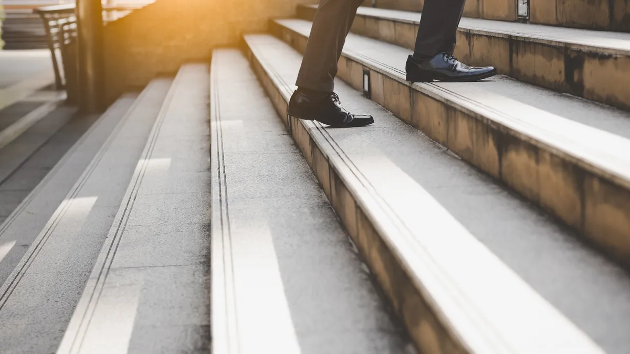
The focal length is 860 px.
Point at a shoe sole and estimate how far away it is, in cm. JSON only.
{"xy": [451, 79], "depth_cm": 273.9}
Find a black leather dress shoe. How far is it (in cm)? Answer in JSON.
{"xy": [444, 70], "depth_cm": 272.3}
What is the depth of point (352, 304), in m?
2.00
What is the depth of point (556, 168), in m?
2.00
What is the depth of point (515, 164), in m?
2.13
